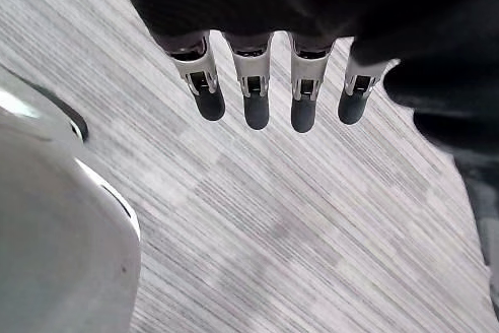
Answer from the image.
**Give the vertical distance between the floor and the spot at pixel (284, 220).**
It's 0.000 m up.

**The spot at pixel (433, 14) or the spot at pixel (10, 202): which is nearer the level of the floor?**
It's the spot at pixel (10, 202).

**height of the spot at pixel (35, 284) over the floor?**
It's 0.373 m up.

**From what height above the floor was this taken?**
The camera is at 0.597 m.

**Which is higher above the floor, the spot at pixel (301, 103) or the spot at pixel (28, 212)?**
The spot at pixel (301, 103) is higher.

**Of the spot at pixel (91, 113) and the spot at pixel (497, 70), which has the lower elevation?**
The spot at pixel (91, 113) is lower.

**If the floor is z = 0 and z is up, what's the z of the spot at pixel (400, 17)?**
Its height is 0.552 m.

